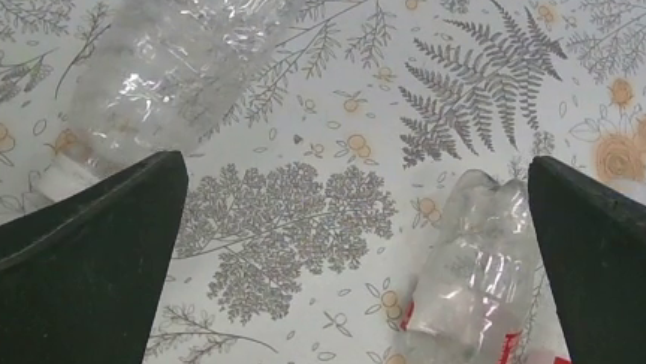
If y increases upward from the bottom of the image, is the y of the small bottle seen at (x=470, y=307) minus the y of the cap seen at (x=68, y=177) positive or negative?
A: positive B: negative
B

To get the cap seen at (x=68, y=177) more centred, should the arm rotate the camera a bit right?
A: yes B: no
B

Were the cap seen at (x=68, y=177) swapped with the small bottle seen at (x=470, y=307), would the cap seen at (x=68, y=177) move toward the right side of the frame?
A: yes B: no
A

Pulling a blind down over this picture from the top, which disappears first: the small bottle seen at (x=470, y=307) or the cap seen at (x=68, y=177)?
A: the cap B: the small bottle
A

